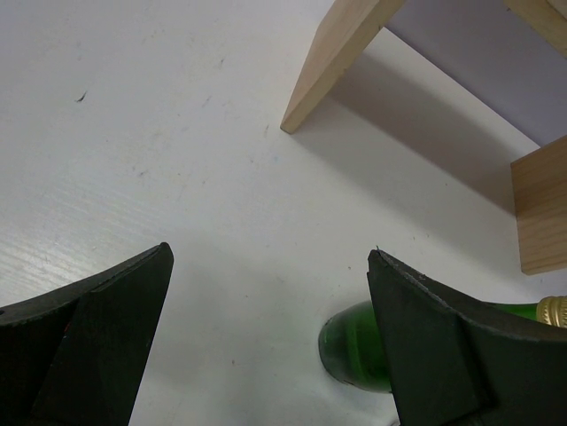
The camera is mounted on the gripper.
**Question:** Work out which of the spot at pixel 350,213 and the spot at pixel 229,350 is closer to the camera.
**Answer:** the spot at pixel 229,350

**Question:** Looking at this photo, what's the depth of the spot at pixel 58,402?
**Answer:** around 7.7 cm

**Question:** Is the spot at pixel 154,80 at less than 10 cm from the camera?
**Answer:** no

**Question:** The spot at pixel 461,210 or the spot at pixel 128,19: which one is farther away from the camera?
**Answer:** the spot at pixel 461,210

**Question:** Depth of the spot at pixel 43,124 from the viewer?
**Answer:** around 25.9 cm

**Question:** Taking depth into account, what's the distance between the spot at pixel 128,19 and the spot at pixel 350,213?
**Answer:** around 28.8 cm

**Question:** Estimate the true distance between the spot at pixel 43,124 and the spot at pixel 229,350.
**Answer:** around 22.0 cm

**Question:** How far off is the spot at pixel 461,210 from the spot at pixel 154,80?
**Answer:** around 39.7 cm

